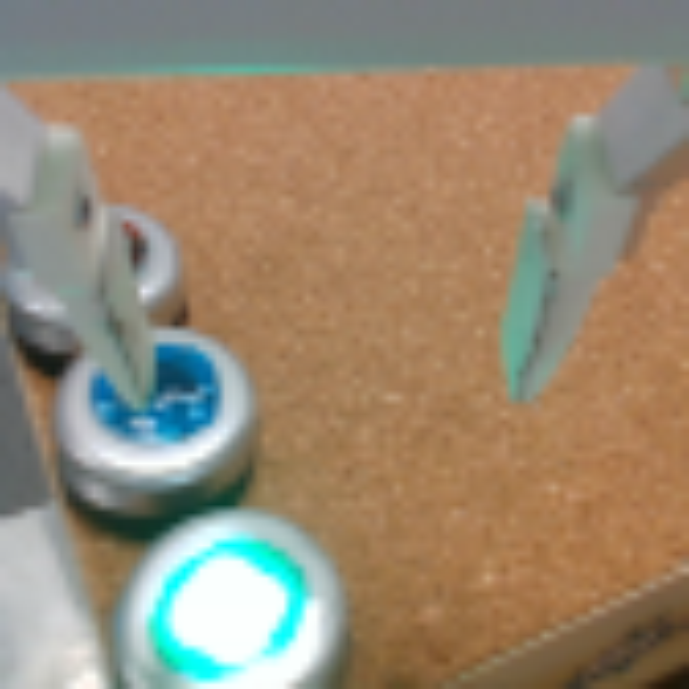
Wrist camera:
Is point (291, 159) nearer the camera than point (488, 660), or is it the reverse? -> point (488, 660)
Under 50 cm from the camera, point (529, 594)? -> Yep
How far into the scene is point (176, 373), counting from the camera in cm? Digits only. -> 29.3
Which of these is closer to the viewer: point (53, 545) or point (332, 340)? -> point (332, 340)
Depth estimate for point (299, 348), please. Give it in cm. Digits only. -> 36.1
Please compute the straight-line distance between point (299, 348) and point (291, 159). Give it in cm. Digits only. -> 12.8
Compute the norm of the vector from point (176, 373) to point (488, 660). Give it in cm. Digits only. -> 14.0
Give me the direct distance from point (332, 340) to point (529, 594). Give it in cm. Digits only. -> 13.1
